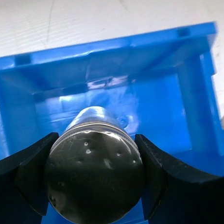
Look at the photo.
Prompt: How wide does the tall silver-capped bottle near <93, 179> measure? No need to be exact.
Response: roughly 2 in

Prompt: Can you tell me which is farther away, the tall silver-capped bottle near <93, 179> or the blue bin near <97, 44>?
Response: the blue bin

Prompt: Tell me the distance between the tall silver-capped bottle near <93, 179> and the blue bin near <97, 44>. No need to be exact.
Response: roughly 4 in

